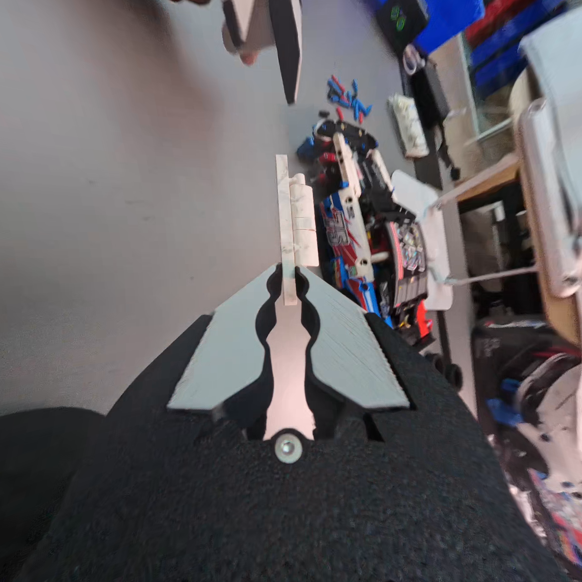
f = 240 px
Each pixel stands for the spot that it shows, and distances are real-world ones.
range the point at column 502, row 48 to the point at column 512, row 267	385.8 cm.
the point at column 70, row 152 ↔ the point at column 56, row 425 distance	16.1 cm.
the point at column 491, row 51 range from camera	337.5 cm.
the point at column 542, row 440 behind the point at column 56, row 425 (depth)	25.6 cm.
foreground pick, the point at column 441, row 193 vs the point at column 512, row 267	The point at column 441, row 193.
